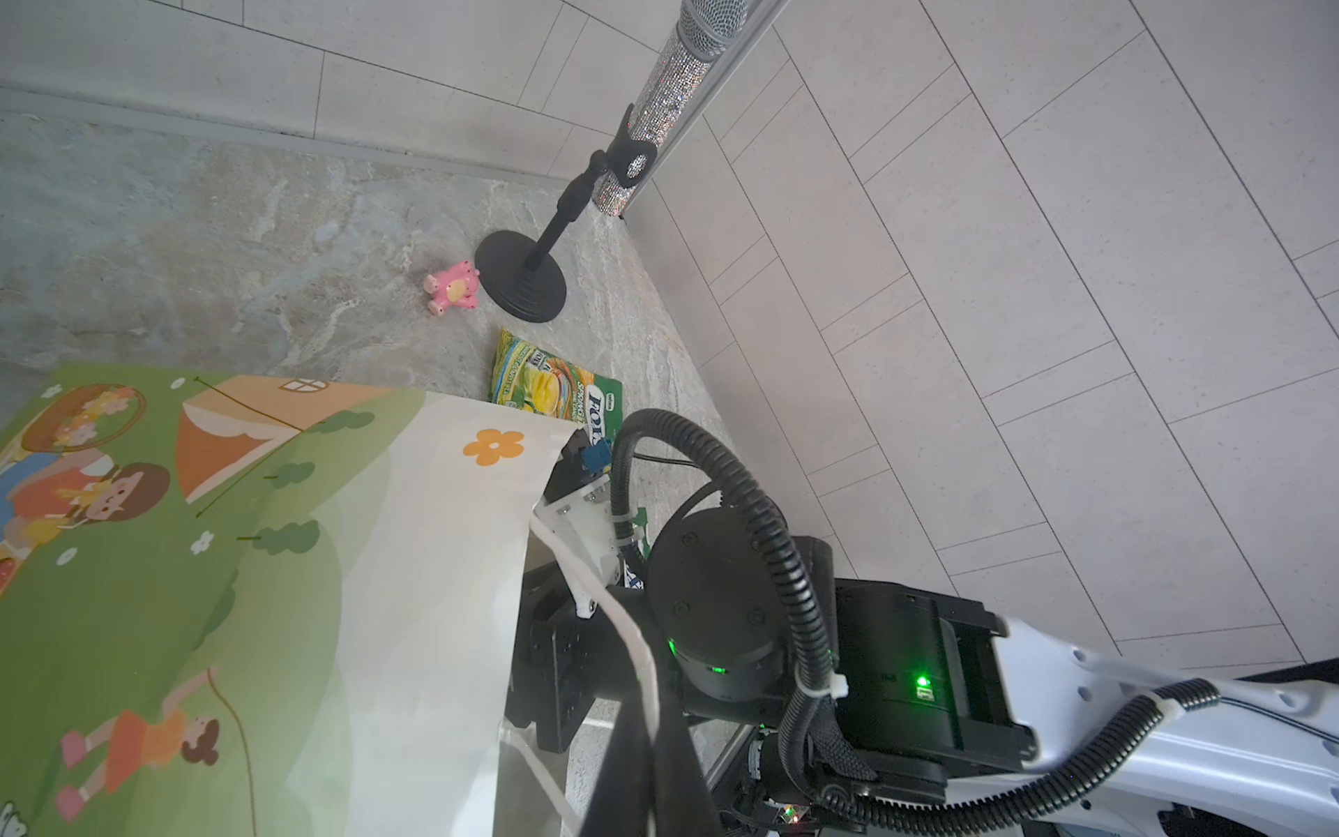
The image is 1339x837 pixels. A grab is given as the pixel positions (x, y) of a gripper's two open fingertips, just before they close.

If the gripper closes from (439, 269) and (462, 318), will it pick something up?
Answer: Yes

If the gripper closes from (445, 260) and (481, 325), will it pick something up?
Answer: Yes

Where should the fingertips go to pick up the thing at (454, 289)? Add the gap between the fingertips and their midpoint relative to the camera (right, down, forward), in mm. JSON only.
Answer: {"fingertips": [[438, 262], [460, 325]], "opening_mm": 73, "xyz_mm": [-210, -150, 492]}

